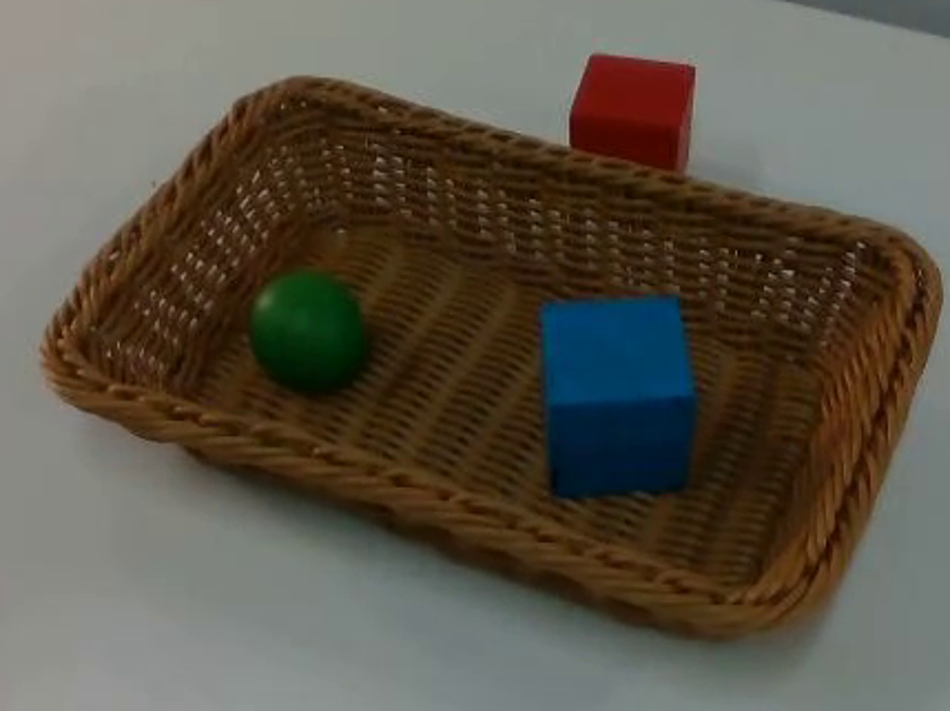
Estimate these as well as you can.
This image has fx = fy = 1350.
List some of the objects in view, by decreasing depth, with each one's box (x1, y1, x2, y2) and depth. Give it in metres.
1. red cube: [569, 53, 695, 171], 0.589 m
2. brown wicker basket: [42, 78, 941, 638], 0.534 m
3. green ball: [250, 270, 370, 392], 0.515 m
4. blue cube: [543, 297, 695, 498], 0.462 m

